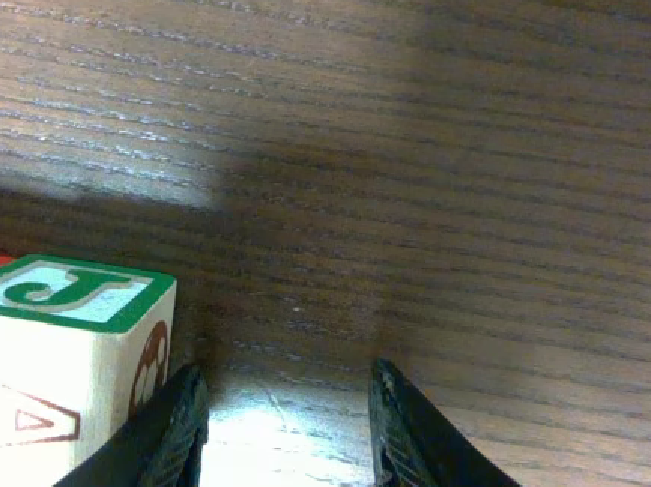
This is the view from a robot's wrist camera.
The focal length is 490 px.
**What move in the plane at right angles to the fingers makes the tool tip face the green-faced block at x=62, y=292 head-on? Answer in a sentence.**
The in-plane displacement between the gripper axis and the green-faced block at x=62, y=292 amounts to 3 cm to the left and 3 cm up.

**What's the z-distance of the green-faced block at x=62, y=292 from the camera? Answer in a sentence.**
The range from the camera to the green-faced block at x=62, y=292 is 8 cm.

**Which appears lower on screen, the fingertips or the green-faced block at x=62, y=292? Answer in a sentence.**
The fingertips are lower in the image.

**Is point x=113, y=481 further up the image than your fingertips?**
No.

